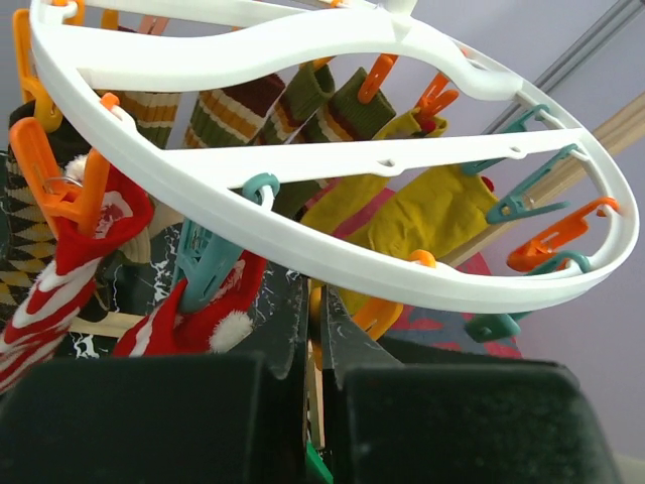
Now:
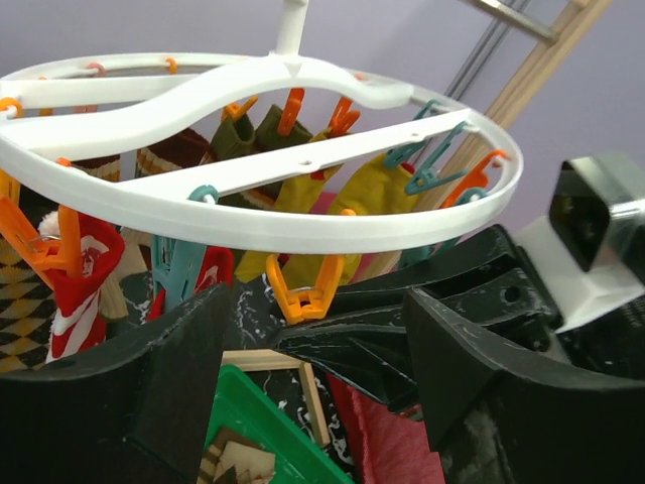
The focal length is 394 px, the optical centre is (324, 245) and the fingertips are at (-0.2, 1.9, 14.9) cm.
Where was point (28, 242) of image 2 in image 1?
[46, 179]
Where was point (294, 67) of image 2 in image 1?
[402, 29]
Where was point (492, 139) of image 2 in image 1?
[603, 177]
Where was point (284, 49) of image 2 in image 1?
[396, 5]
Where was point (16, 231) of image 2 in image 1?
[35, 163]
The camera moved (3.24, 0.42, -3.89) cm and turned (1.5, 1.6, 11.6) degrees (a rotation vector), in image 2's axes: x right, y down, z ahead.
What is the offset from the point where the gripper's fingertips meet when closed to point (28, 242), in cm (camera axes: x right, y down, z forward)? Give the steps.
Same point in image 1: (46, 179)
Lens distortion: small
Corrected for the turn = (46, 179) rotated by (-1.5, -1.6, -11.6) degrees = (23, 248)
Disparity in y = 248 - 242 = 6 px, too small to triangulate
Estimated depth: about 17.7 cm
Right of the camera: about -13.5 cm
Down from the camera: about -0.1 cm
From the fingertips = (right, down, depth) - fingertips = (-13.5, -0.1, 17.7) - (-0.2, 1.9, 14.9) = (-13.3, -2.0, 2.8) cm
Between the fingers? no
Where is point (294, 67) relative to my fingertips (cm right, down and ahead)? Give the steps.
Same point in image 1: (402, 29)
Lens distortion: small
Corrected for the turn = (402, 29) rotated by (-1.5, -1.6, -11.6) degrees = (347, 33)
Disparity in x = 347 - 294 = 53 px
Pixels from centre = 347 - 324 = 23 px
Depth = (focal length * move right - pixels from centre * move ahead) / disparity = (394 * 3.24 - 23 * (-3.89)) / 53 = (1276.56 - (-89.47)) / 53 = 1366.03 / 53 = 25.8 cm
Right of the camera: about -1.9 cm
Down from the camera: about -11.8 cm
From the fingertips = (right, down, depth) - fingertips = (-1.9, -11.8, 25.8) - (-0.2, 1.9, 14.9) = (-1.7, -13.7, 10.9) cm
Between the fingers? no
